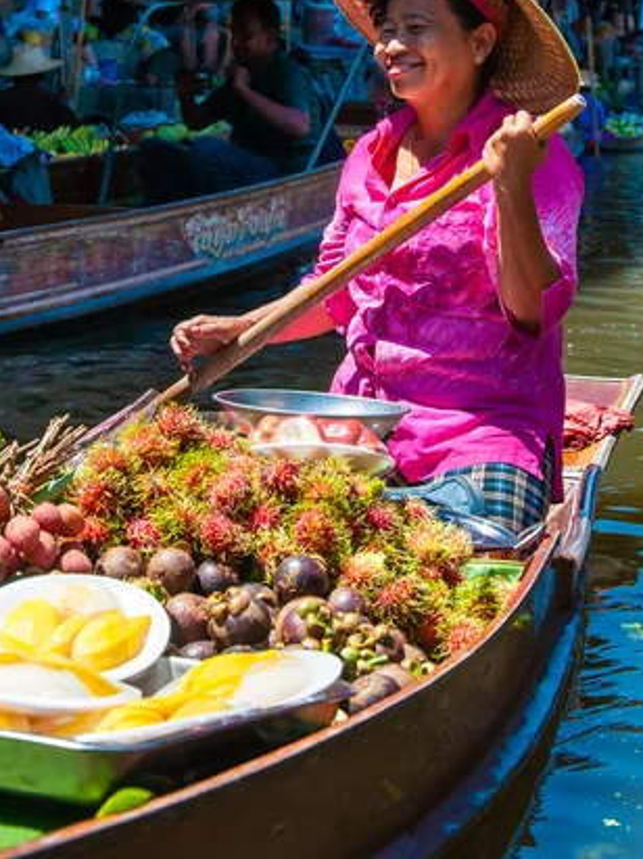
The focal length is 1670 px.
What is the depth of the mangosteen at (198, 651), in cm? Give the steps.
Endpoints: (179, 653), (217, 649)
Actual span ≈ 5.9 cm
Apparent span = √((217 − 179)² + (653 − 649)²) = 38 px
Depth = focal length × actual span ÷ apparent span = 1670 × 5.9 ÷ 38 = 259.3 cm
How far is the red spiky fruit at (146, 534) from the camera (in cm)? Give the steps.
Endpoints: (125, 537), (161, 537)
Actual span ≈ 6.1 cm
Apparent span = 161 − 125 = 36 px
Depth = focal length × actual span ÷ apparent span = 1670 × 6.1 ÷ 36 = 283.0 cm
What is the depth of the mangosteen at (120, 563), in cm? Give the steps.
Endpoints: (96, 563), (144, 563)
Actual span ≈ 7.8 cm
Apparent span = 144 − 96 = 48 px
Depth = focal length × actual span ÷ apparent span = 1670 × 7.8 ÷ 48 = 271.4 cm
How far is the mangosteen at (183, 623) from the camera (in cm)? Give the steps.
Endpoints: (181, 593), (181, 647)
Actual span ≈ 8.4 cm
Apparent span = 647 − 593 = 54 px
Depth = focal length × actual span ÷ apparent span = 1670 × 8.4 ÷ 54 = 259.8 cm
